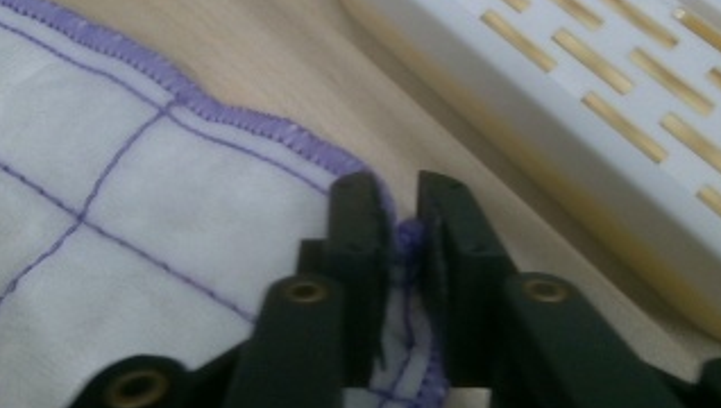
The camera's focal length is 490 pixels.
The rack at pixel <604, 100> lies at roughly 5 inches from the camera.
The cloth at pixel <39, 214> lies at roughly 4 inches from the camera.
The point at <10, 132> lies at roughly 4 inches from the camera.
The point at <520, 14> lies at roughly 5 inches from the camera.
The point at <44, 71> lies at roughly 5 inches from the camera.
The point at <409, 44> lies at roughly 5 inches from the camera.
